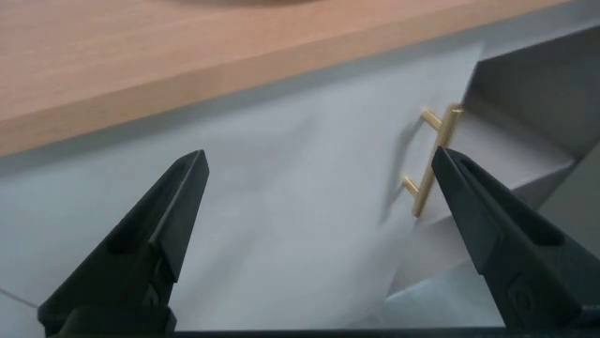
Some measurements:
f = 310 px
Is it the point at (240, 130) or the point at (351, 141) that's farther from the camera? The point at (351, 141)
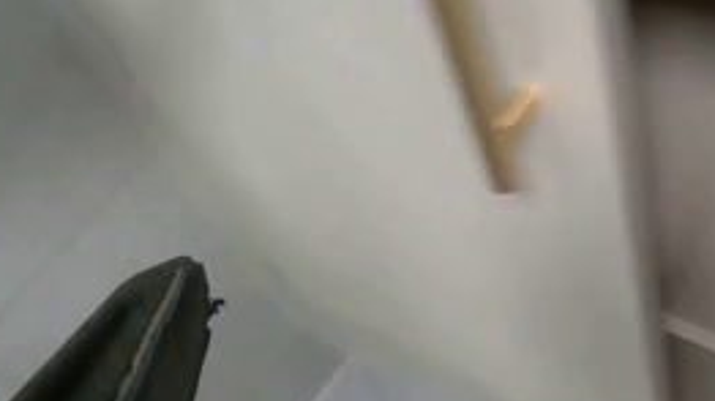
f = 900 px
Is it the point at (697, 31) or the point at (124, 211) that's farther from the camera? The point at (124, 211)
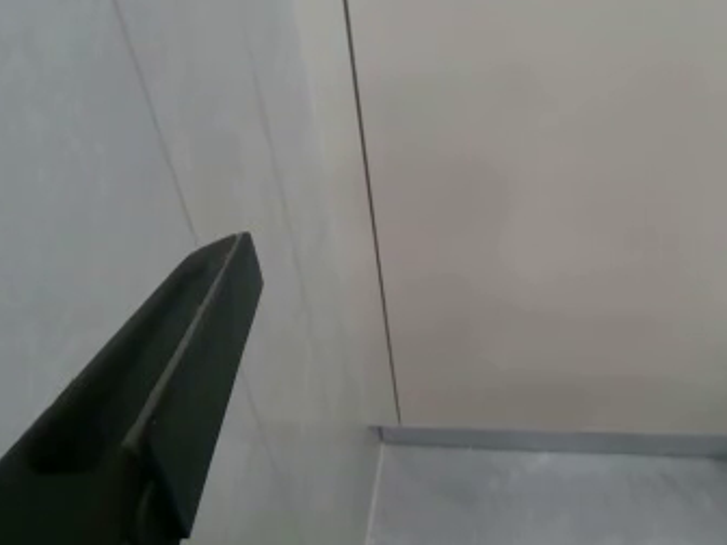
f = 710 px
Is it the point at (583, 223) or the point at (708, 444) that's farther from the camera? The point at (708, 444)
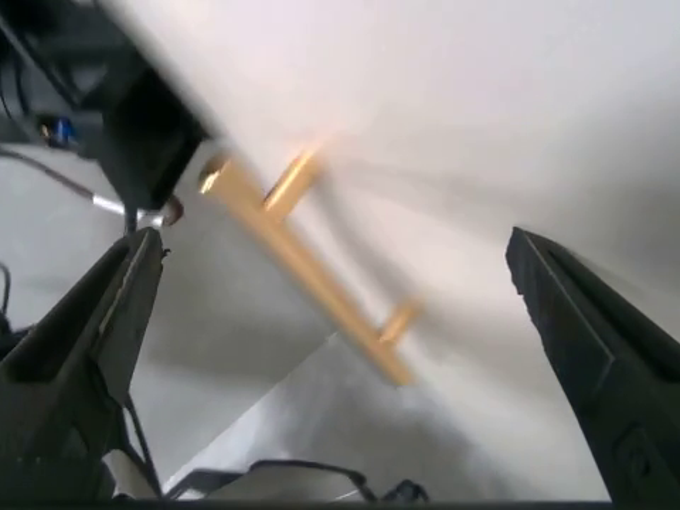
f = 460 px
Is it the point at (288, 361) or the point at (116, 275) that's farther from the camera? The point at (288, 361)
